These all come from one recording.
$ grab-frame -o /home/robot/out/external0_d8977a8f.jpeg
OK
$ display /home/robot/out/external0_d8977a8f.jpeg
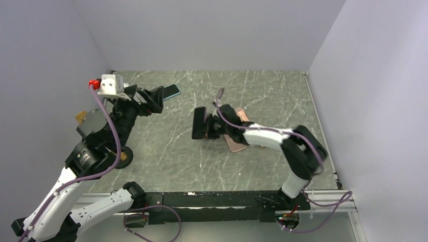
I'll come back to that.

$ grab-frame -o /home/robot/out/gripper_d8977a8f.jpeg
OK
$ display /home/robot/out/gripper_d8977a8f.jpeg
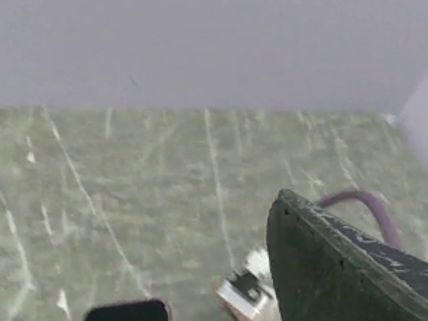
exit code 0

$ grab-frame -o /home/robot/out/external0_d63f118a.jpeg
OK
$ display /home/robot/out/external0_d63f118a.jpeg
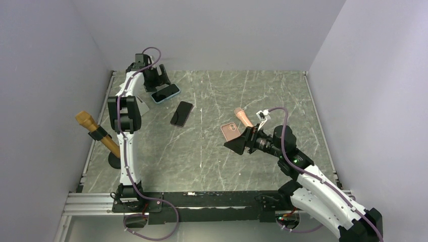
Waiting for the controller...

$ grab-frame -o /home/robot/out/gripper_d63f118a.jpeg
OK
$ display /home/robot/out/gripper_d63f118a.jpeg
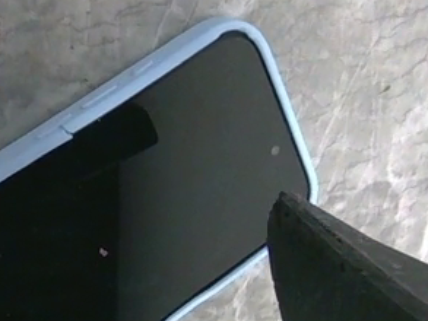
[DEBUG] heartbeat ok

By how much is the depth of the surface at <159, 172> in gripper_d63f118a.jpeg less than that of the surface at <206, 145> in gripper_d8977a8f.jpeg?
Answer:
698 mm
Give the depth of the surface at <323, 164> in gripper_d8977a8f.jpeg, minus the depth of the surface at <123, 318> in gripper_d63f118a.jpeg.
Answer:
752 mm
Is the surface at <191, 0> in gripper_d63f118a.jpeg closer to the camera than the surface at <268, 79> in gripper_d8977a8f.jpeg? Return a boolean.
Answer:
True
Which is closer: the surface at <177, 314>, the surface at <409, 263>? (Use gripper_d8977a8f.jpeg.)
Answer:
The surface at <409, 263>
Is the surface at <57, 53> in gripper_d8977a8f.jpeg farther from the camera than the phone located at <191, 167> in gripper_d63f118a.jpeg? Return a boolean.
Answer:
True
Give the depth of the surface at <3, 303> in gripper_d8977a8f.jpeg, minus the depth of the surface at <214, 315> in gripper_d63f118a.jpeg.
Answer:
375 mm
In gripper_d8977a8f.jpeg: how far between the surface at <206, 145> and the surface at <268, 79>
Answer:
Around 143 mm
